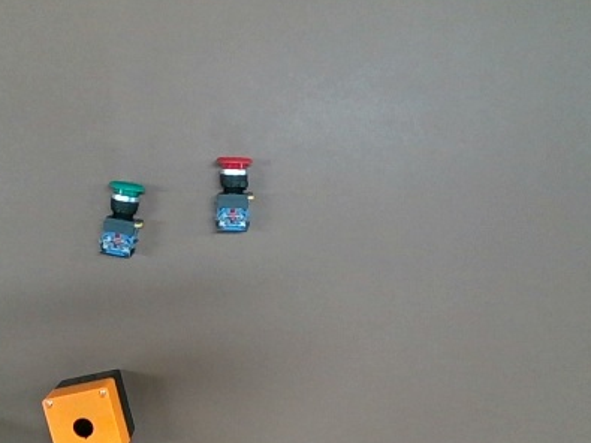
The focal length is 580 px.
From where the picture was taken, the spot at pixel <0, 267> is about 24.4 inches away.
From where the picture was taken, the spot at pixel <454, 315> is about 26.1 inches away.
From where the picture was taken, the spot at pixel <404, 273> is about 25.8 inches away.
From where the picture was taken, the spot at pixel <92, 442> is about 22.8 inches away.
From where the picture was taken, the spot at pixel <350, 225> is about 25.4 inches away.
